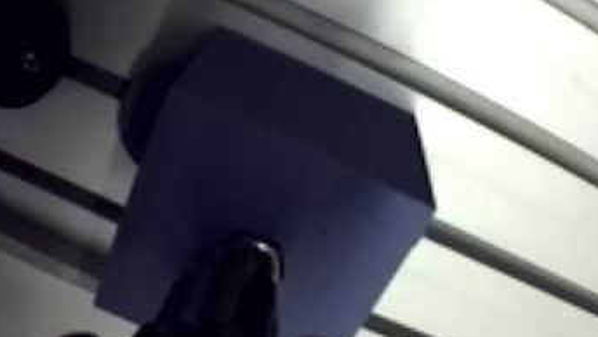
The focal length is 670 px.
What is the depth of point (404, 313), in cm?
27.4
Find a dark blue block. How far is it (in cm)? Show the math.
Location: (284, 157)
Edges: (143, 160), (397, 267)
Size in pixels = √((397 - 143)² + (267 - 160)²) = 276 px
Real size ≈ 7.3 cm
Depth = focal length · real size / size in pixels = 670 · 7.3 / 276 = 17.7 cm
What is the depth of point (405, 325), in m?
0.287
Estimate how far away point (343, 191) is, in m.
0.173
